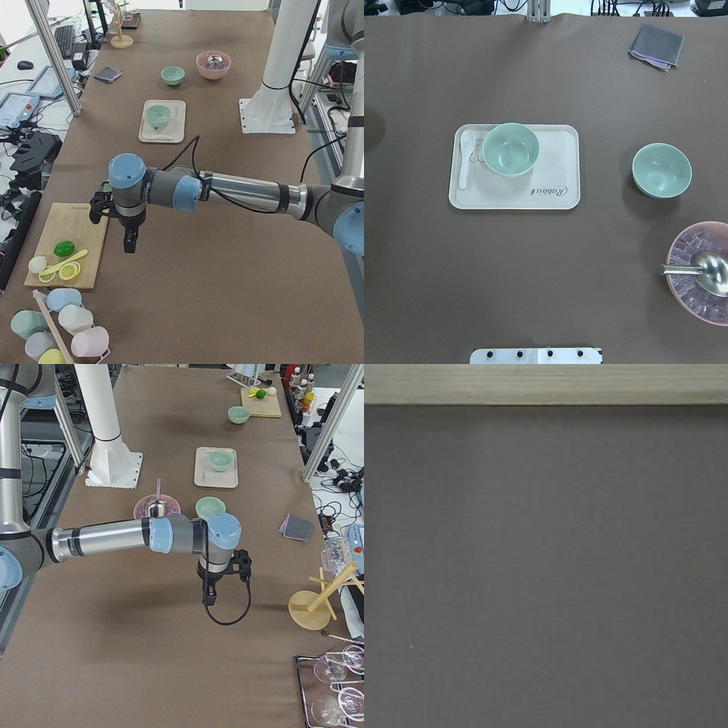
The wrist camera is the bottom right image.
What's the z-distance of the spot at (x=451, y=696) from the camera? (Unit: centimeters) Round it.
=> 38 centimeters.
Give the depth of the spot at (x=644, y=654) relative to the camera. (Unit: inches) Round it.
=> 15 inches.
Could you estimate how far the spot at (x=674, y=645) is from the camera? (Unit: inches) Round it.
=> 15 inches.
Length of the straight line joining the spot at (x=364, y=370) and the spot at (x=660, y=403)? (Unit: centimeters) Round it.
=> 14 centimeters.
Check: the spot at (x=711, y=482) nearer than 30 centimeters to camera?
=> No.
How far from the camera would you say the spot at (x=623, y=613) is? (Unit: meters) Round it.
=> 0.38 meters.
